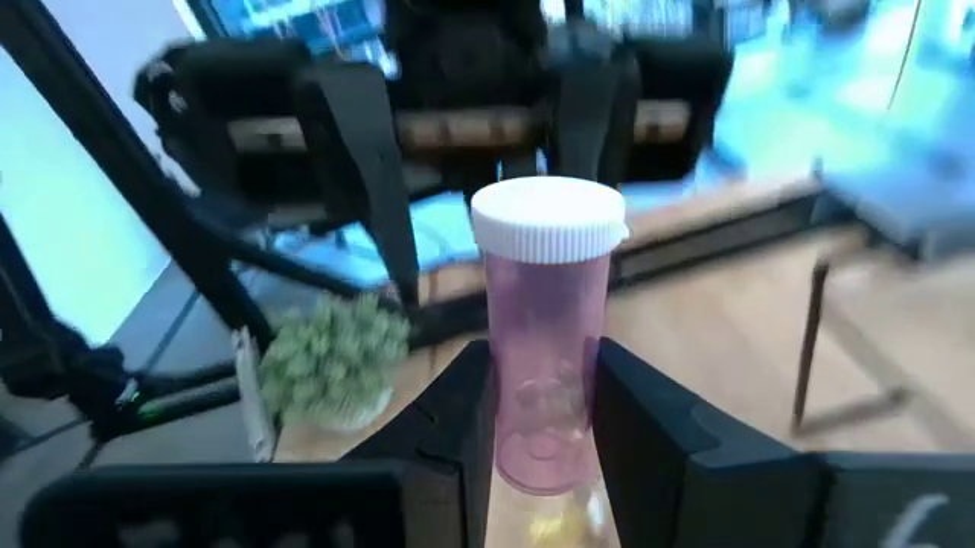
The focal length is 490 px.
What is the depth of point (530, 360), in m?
0.093
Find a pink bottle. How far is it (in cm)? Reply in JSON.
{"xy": [550, 219], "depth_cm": 8.1}
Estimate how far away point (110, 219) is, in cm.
285.1
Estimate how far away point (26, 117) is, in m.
2.464
